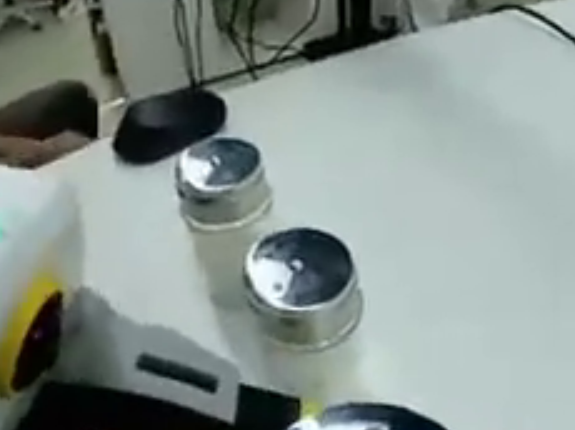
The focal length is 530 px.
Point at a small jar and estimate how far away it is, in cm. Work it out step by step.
Location: (221, 178)
Edges: (191, 232), (271, 210)
Size in the image = √((271 - 191)² + (232 - 210)²) = 83 px
Real size ≈ 4.1 cm
Distance from the camera = focal length × real size / size in the image = 530 × 4.1 / 83 = 26.2 cm
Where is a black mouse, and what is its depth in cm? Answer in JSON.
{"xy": [163, 123], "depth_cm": 40.6}
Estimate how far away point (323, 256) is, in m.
0.203
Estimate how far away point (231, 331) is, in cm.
28.2
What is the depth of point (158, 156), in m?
0.400
